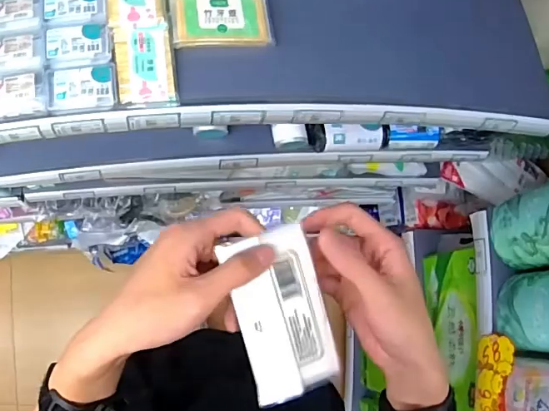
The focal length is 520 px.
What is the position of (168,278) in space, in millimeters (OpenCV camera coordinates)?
(-69, 48, 328)

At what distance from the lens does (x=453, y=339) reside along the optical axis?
114.0 centimetres

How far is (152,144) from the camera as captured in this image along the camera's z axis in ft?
2.529

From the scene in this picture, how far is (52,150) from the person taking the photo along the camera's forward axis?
0.758 meters

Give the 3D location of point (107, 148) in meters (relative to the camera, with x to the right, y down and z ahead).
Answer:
(-0.254, -0.092, 0.768)

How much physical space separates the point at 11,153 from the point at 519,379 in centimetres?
97.6

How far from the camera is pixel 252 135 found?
816 millimetres

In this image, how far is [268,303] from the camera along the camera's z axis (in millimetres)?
363

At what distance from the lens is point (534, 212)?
82.3 centimetres

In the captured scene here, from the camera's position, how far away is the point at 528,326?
0.828 m

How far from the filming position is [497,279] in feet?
3.104

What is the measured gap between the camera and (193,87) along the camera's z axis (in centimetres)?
60.0

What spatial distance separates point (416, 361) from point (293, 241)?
13.6 centimetres

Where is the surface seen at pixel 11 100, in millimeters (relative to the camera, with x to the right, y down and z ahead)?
(-292, -130, 532)
